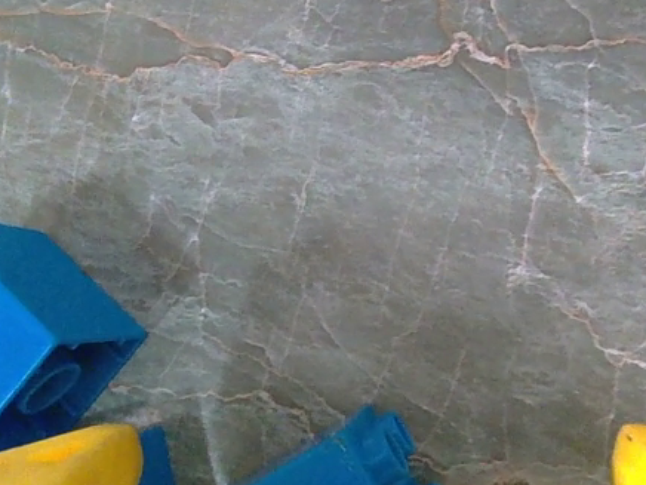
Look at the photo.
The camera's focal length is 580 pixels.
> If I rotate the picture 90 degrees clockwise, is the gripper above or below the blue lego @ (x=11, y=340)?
below
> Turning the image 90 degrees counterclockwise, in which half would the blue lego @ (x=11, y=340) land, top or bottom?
bottom
